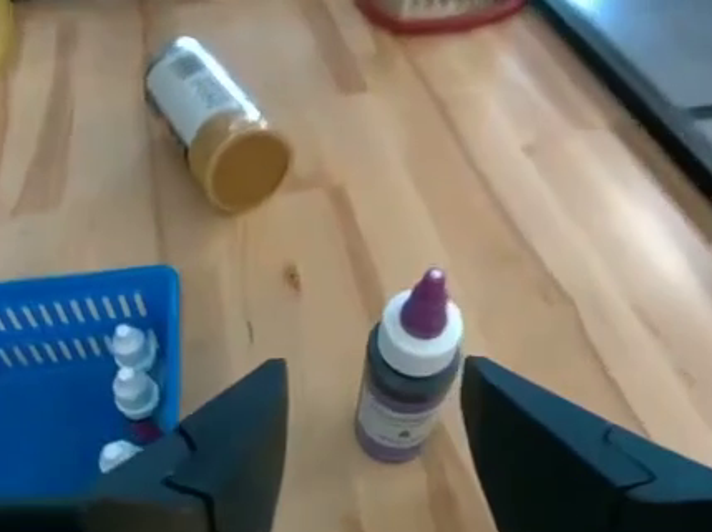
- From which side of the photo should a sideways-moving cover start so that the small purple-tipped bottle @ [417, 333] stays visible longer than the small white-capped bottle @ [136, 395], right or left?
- left
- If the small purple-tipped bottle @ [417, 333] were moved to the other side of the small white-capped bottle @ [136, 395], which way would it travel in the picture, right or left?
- left
